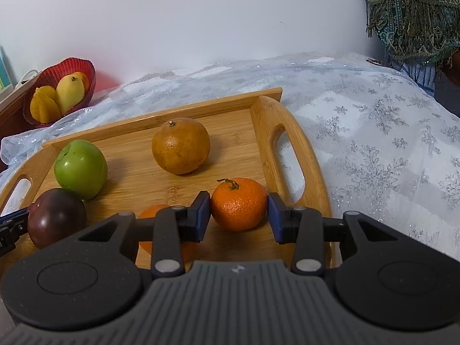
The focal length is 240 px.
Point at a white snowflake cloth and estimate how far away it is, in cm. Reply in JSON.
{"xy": [388, 142], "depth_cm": 22.3}
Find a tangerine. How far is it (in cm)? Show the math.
Pixel: (239, 204)
Endpoints: (239, 177), (239, 231)
Apparent size = 231 − 177 = 54 px
Actual size ≈ 3.2 cm
Depth = focal length × actual size / apparent size = 240 × 3.2 / 54 = 14.2 cm
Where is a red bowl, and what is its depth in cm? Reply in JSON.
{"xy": [89, 74], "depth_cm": 49.1}
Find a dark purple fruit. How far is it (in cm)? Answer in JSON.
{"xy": [56, 217], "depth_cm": 14.7}
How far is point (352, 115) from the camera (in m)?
0.270
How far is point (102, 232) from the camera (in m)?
0.076
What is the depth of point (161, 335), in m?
0.033
